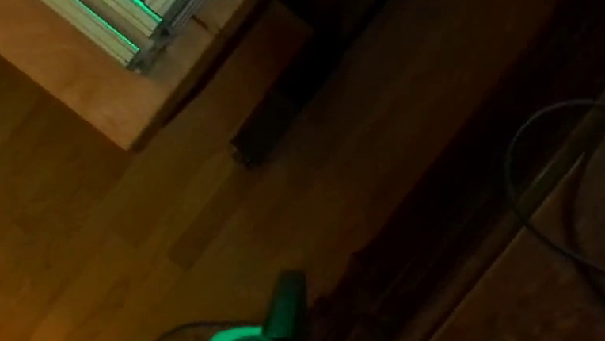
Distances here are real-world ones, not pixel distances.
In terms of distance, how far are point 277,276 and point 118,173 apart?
0.391 meters

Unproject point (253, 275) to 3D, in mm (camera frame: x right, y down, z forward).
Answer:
(-103, 222, 1223)

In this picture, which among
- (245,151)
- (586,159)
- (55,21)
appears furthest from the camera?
(245,151)

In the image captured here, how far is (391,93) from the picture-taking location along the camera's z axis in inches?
47.12

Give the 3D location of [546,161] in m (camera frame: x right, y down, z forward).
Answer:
(0.168, -0.007, 0.388)

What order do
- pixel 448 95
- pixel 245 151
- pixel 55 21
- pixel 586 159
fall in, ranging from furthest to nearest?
1. pixel 448 95
2. pixel 245 151
3. pixel 55 21
4. pixel 586 159

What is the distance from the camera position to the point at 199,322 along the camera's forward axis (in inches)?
48.58

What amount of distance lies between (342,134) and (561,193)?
33.12 inches

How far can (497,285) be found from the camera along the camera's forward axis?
1.207 feet

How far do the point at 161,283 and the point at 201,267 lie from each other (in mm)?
92

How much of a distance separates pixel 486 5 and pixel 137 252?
2.891 ft

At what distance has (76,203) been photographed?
1253 mm

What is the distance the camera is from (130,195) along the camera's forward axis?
4.079 ft

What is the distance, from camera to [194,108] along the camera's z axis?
4.036 ft

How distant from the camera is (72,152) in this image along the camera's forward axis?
4.112 ft

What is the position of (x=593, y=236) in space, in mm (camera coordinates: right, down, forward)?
(194, 44, 370)

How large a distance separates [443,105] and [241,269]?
540mm

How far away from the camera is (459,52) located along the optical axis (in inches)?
46.69

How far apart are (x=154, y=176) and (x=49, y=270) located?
0.977ft

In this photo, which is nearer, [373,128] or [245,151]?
[245,151]

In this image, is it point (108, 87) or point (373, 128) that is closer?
point (108, 87)

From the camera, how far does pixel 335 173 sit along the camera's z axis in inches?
47.54

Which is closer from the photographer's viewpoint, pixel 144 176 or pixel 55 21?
pixel 55 21
